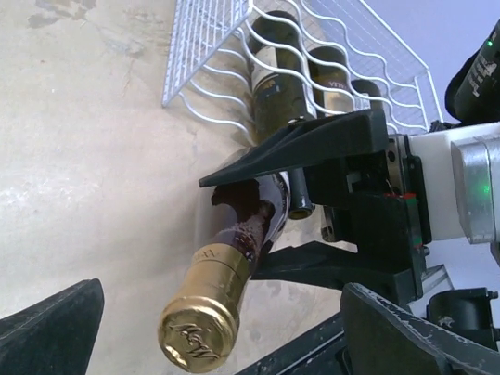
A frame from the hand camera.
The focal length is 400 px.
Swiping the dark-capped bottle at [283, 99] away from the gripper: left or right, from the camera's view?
Right
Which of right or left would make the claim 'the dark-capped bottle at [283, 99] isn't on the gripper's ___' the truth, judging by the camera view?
Left
